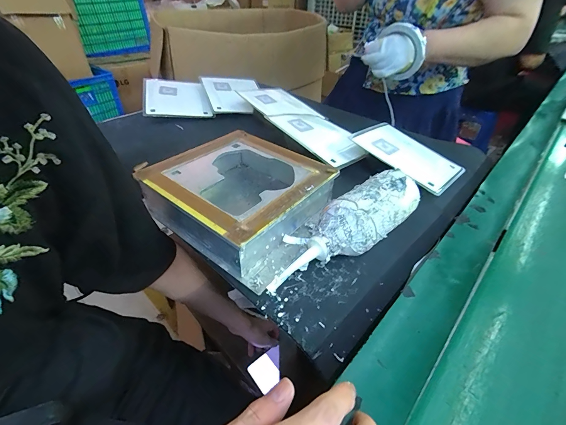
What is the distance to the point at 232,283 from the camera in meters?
0.331

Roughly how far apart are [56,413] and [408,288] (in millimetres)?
358

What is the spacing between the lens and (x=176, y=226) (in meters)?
0.381

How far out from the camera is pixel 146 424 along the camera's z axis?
0.326 meters

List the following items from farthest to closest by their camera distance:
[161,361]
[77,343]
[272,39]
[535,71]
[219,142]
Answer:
[535,71] → [272,39] → [219,142] → [161,361] → [77,343]

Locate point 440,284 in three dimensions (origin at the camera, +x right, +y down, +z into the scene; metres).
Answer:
(0.170, 0.077, 0.306)

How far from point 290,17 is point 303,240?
1.169 meters

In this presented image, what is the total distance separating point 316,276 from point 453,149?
403 millimetres

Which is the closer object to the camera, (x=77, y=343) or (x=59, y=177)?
(x=59, y=177)

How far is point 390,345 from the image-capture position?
0.255 m

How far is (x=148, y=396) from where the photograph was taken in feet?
1.130

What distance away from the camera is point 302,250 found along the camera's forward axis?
0.366 m

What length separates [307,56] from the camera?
108.6cm

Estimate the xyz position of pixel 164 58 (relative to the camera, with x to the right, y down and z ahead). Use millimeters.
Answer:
(-362, -467, 865)

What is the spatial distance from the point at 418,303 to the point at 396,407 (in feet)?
0.340

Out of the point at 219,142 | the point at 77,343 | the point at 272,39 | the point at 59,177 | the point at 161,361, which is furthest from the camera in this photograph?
the point at 272,39

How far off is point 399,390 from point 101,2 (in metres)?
2.566

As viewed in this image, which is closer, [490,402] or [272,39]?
[490,402]

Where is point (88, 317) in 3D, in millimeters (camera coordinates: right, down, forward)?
(-242, 130, 353)

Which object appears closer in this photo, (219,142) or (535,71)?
(219,142)

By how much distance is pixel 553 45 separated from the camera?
4.424 feet

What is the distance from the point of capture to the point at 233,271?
33.5 cm

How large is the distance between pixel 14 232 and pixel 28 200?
0.083 ft
